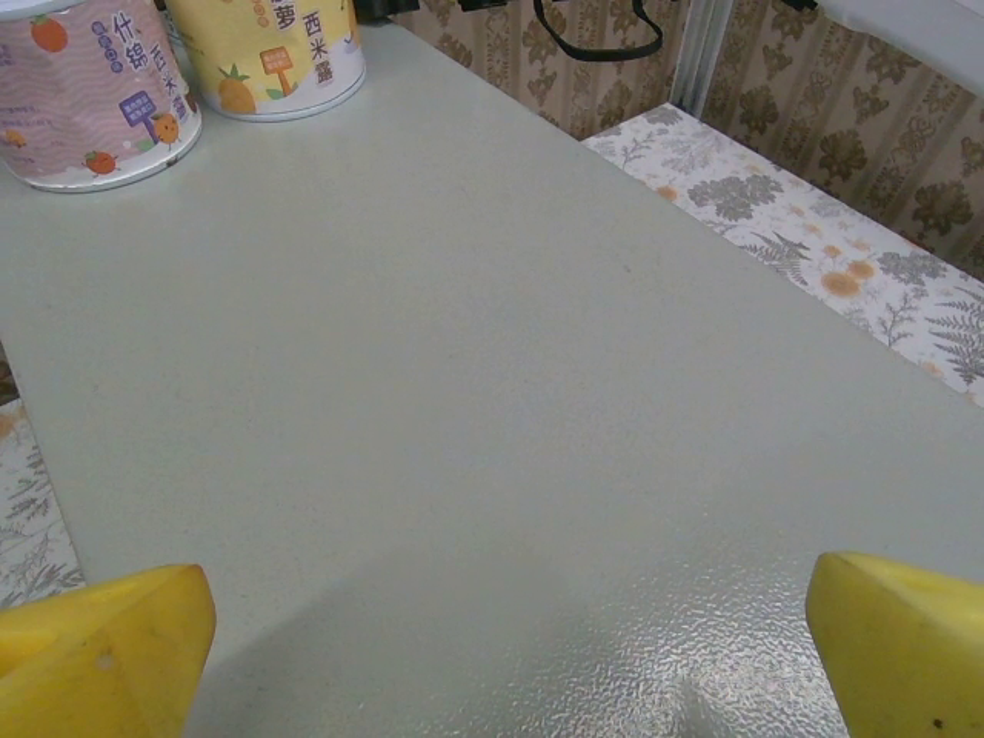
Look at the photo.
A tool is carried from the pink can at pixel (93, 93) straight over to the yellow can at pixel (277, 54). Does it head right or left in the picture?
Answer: Right.
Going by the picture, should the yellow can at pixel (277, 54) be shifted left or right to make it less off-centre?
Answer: Right.
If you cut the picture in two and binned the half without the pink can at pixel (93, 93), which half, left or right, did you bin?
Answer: Right.
